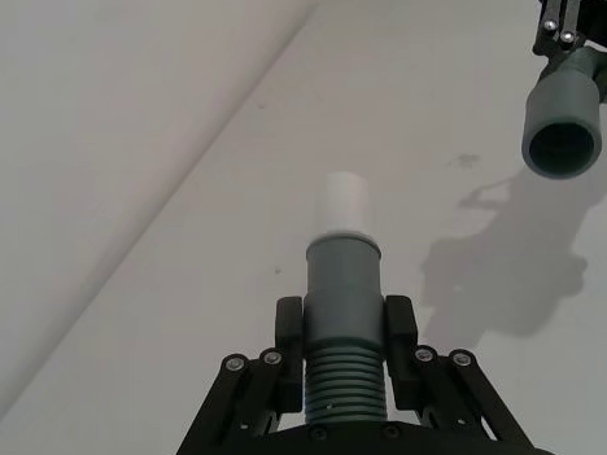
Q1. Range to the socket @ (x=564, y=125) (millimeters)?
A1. 211 millimeters

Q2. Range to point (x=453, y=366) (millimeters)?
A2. 137 millimeters

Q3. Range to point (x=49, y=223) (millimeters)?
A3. 485 millimeters

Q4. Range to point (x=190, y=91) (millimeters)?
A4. 623 millimeters

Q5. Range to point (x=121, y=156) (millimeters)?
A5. 551 millimeters

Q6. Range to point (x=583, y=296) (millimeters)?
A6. 312 millimeters

